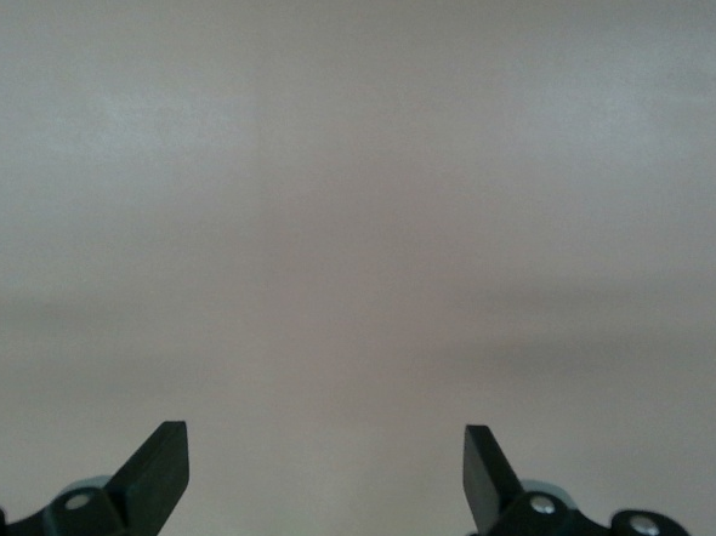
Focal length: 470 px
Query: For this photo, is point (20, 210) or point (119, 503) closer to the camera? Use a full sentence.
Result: Of point (20, 210) and point (119, 503), the lower depth value goes to point (119, 503).
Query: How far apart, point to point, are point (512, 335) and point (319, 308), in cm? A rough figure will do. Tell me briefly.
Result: Between point (512, 335) and point (319, 308), the distance is 24 cm.
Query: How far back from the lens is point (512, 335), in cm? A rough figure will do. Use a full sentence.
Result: In this image, the depth of point (512, 335) is roughly 59 cm.
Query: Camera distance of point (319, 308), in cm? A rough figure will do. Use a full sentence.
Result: The distance between the camera and point (319, 308) comes out to 58 cm.
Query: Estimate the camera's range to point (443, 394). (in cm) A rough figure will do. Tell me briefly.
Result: Point (443, 394) sits 60 cm from the camera.
